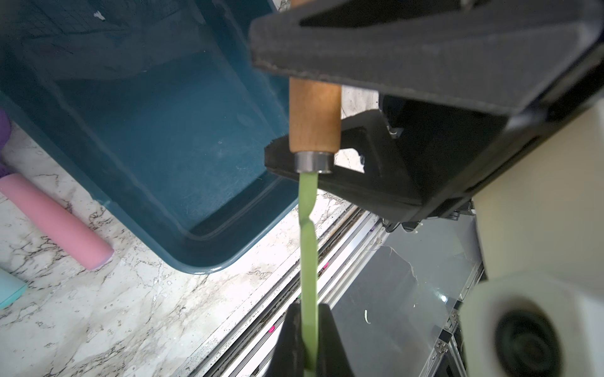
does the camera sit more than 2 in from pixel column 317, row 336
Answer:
Yes.
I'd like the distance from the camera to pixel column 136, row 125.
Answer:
Around 23.6 cm.
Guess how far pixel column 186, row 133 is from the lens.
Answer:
Around 26.3 cm.
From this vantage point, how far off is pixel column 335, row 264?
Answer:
Around 40.4 cm.
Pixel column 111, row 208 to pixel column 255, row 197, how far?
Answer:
Around 16.0 cm.
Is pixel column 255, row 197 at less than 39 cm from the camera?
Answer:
Yes.
